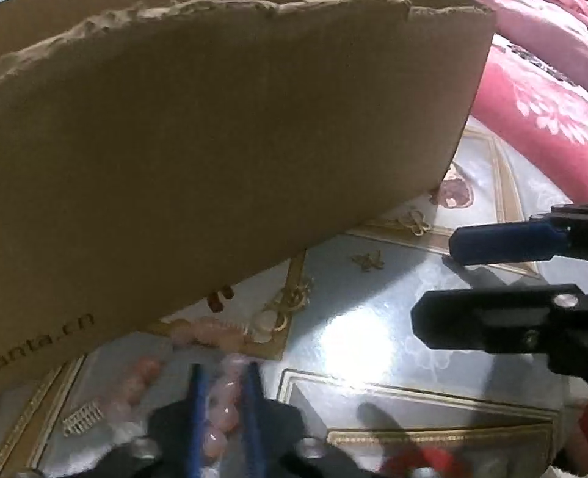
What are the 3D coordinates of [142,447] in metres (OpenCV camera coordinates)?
(-0.034, 0.049, 0.073)

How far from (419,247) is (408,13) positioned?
0.11 m

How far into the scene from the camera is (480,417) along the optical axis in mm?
125

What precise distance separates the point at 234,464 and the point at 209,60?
0.384 feet

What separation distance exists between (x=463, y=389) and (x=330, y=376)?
5.7cm

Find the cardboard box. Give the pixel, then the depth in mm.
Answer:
[121, 170], 84 mm

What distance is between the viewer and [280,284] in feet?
0.51

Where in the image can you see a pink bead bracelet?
(225, 414)

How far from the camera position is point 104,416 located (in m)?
0.11

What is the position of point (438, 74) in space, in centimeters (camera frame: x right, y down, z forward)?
(6.3, -6.9, 13.9)

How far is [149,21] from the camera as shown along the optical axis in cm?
6.4

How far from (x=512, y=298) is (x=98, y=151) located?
0.397ft

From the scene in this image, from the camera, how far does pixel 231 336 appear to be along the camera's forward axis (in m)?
0.14

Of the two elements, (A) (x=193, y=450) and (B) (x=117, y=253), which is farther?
(B) (x=117, y=253)

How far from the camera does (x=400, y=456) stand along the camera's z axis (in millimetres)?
112

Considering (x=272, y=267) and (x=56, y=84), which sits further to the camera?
(x=272, y=267)

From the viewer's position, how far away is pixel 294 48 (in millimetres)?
91

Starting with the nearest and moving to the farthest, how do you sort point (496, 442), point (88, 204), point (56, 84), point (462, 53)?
1. point (56, 84)
2. point (88, 204)
3. point (496, 442)
4. point (462, 53)

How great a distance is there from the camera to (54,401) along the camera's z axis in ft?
0.35
